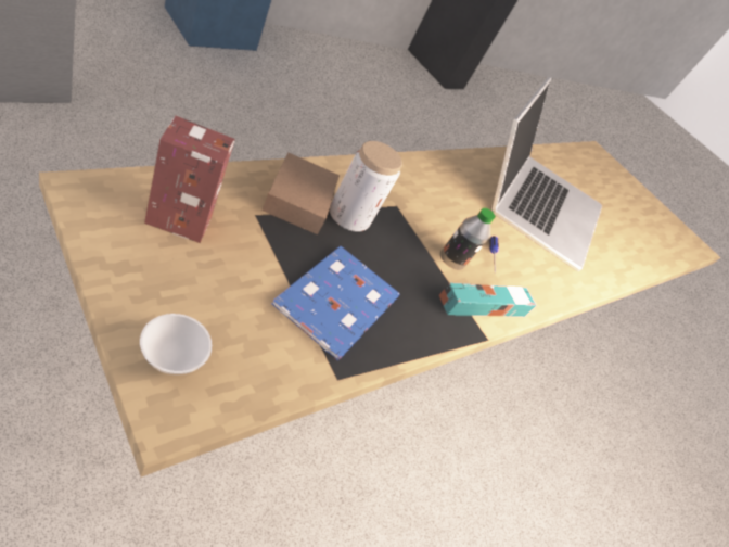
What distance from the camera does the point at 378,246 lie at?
41.40 inches

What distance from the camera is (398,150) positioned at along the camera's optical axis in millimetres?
2697

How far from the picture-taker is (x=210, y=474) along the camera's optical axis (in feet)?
4.370

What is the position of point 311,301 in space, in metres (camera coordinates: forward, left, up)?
(0.881, 0.084, -0.044)

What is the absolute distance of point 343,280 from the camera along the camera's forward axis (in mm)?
941

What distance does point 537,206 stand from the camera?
137.6cm

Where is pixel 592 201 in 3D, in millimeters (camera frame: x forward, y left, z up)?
(1519, -602, 191)

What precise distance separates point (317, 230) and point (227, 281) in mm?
216

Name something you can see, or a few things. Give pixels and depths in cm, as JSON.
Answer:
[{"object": "book", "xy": [336, 302], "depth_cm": 90.2}, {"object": "jar", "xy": [366, 186], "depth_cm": 97.0}, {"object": "box", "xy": [302, 193], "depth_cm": 99.3}]

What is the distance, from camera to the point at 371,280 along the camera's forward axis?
970mm

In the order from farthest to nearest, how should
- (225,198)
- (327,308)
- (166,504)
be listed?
1. (166,504)
2. (225,198)
3. (327,308)

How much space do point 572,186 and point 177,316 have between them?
116.8 cm

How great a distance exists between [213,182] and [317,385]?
1.076 feet

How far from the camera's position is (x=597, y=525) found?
172.5 cm

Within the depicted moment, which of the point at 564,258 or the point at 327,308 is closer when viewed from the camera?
the point at 327,308

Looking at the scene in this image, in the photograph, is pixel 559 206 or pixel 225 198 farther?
pixel 559 206

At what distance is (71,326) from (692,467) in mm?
2123

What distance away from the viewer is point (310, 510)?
54.36 inches
